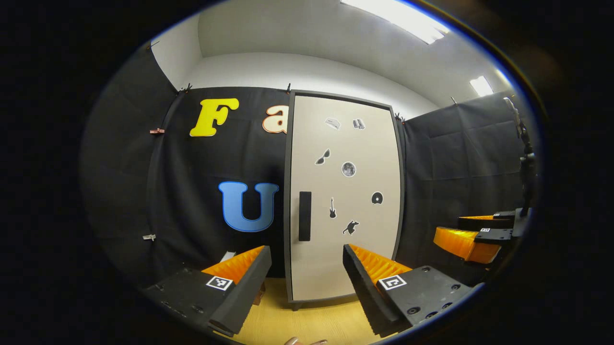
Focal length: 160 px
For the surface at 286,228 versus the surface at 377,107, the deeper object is the surface at 377,107.
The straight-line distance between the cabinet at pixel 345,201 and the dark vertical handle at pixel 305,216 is 0.123 m.
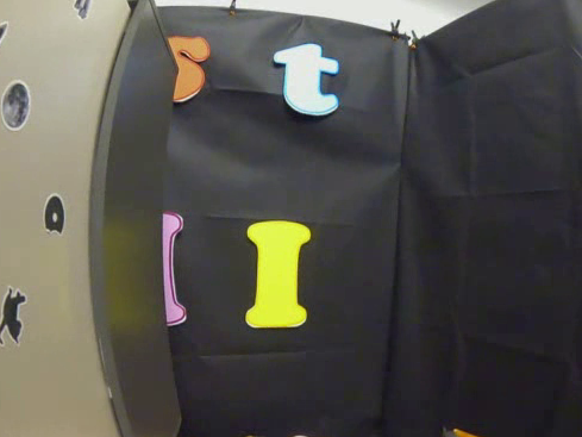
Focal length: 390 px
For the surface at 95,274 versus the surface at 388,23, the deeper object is the surface at 388,23.
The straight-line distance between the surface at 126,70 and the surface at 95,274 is 0.309 m.
